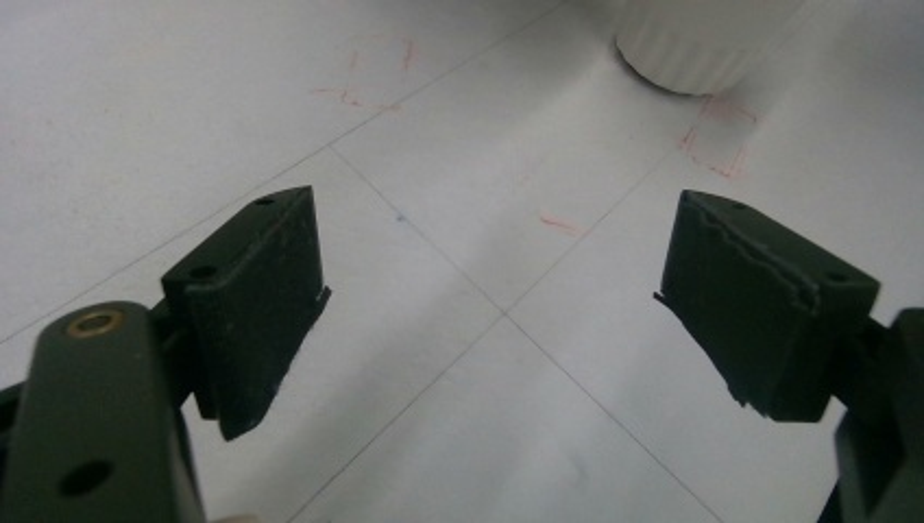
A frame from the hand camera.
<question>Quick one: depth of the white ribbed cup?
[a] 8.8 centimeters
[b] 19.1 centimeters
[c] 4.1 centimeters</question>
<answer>[b]</answer>
